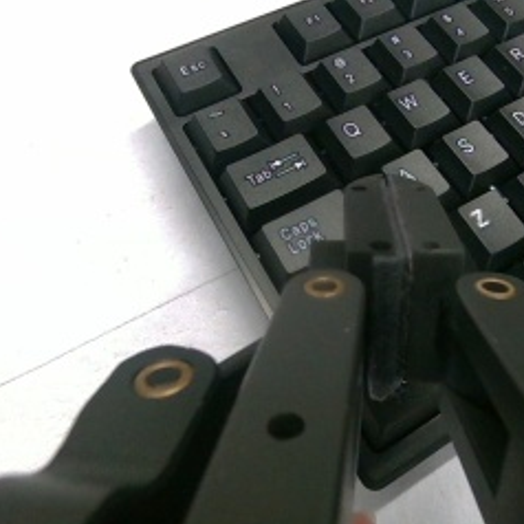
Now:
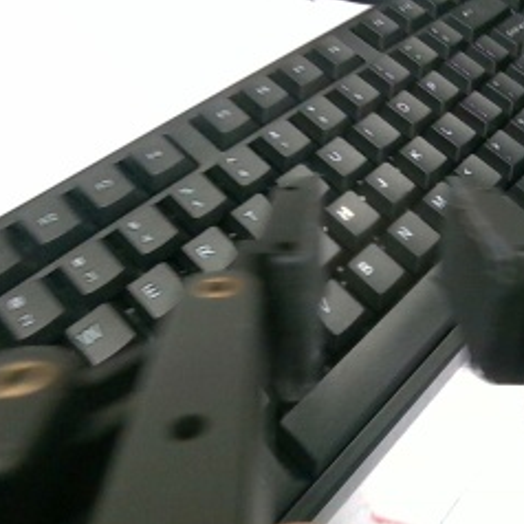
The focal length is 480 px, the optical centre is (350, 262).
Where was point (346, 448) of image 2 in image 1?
out of view
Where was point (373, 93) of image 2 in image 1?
out of view
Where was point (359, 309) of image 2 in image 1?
out of view
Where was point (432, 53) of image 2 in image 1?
out of view
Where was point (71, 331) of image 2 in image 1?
[392, 95]
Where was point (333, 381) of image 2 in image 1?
out of view
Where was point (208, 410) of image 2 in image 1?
on the gripper
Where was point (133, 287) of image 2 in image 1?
[449, 70]
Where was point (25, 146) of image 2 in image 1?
out of view
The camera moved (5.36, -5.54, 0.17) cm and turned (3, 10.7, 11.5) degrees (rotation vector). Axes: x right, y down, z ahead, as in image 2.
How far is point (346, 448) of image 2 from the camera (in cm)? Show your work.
Match in image 1: out of view, so can't triangulate
Depth by eye: about 12.9 cm
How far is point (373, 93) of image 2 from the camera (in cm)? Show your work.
Match in image 1: out of view, so can't triangulate
Depth by eye: about 18.5 cm
